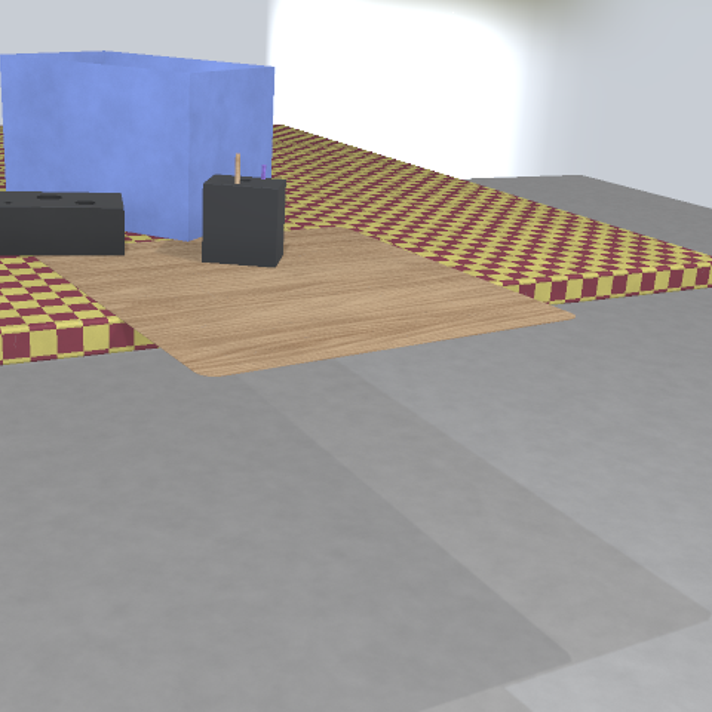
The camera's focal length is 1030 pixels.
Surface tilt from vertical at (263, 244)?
about 0°

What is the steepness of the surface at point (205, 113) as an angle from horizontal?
about 90°

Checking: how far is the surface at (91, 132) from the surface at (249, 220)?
about 234 millimetres

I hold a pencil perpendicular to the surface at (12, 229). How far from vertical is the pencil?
about 90°

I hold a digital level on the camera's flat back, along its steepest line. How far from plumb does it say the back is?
about 19°

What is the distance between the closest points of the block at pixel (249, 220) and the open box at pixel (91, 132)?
about 42 millimetres

